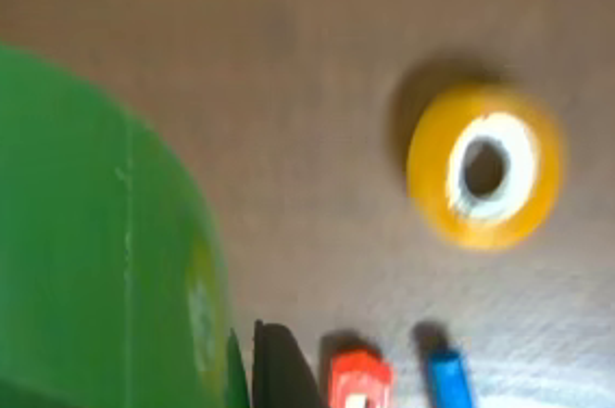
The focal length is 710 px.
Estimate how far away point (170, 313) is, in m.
0.071
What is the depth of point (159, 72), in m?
0.271
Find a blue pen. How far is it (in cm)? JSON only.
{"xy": [453, 393], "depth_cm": 26.9}
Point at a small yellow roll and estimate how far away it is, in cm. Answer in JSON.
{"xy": [485, 155], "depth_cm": 27.0}
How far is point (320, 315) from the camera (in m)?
0.279
